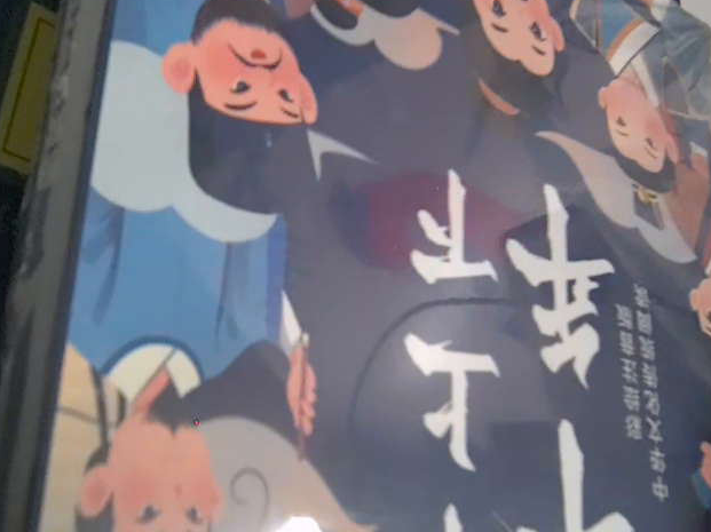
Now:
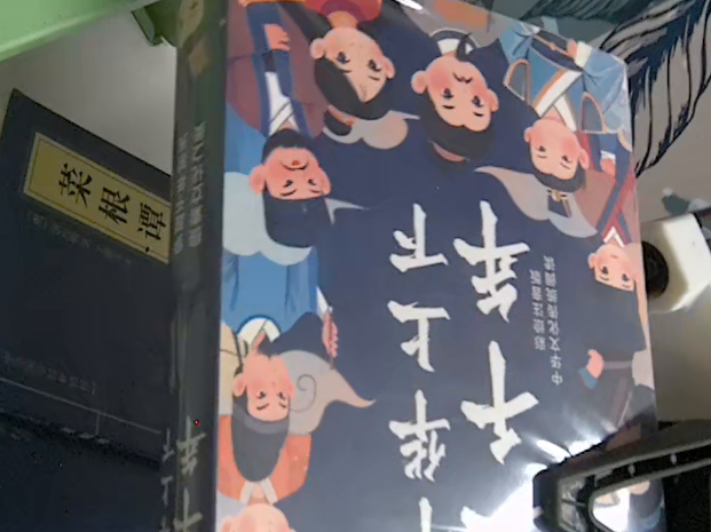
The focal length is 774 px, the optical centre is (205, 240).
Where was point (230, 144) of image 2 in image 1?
moved
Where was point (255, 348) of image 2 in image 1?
moved
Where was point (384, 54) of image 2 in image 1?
moved
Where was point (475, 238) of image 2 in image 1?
moved
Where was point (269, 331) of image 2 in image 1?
moved
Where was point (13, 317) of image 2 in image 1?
hidden
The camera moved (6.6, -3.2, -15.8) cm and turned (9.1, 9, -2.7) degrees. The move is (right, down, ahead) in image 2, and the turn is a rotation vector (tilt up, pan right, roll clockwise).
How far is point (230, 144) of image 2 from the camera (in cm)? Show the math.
Match in image 1: it moved, so can't triangulate
Depth ≈ 21.5 cm
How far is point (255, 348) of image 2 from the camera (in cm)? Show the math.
Match in image 1: it moved, so can't triangulate
Depth ≈ 20.5 cm
